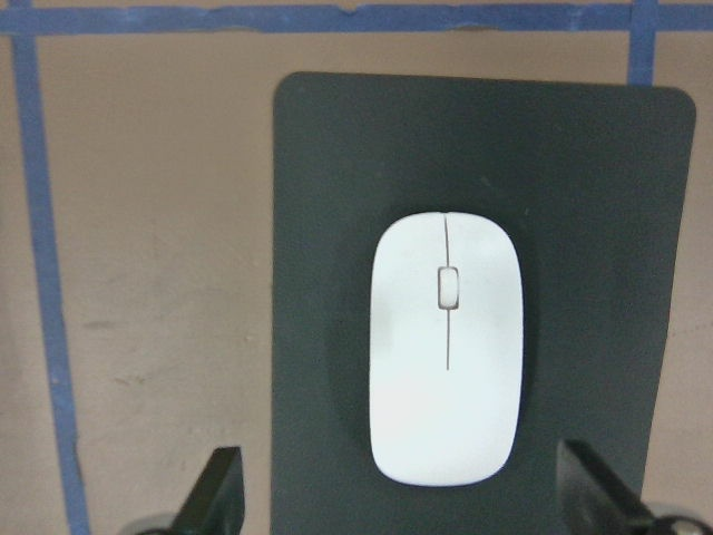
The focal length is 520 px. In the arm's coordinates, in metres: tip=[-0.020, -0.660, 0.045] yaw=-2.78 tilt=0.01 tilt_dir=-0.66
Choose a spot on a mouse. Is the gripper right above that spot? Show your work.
Mouse: pixel (446, 346)
Where the gripper would land: (390, 407)
Gap right in the image ≈ 0.021 m
Gap up in the image ≈ 0.024 m
Image right, in the arm's axes = (cos(yaw), sin(yaw)) = (cos(-2.78), sin(-2.78)) = (-0.935, -0.354)
Image up, in the arm's axes = (-sin(yaw), cos(yaw)) = (0.354, -0.935)
Move = gap right × image right + gap up × image up = 0.021 × (-0.935, -0.354) + 0.024 × (0.354, -0.935) = (-0.011, -0.030) m
New position = tip + move = (-0.020, -0.660) + (-0.011, -0.030) = (-0.031, -0.690) m
Length of the move = √((-0.011)² + (-0.030)²) = 0.032 m
Lined up (within 0.02 m)? 0.032 ≥ 0.02, so no
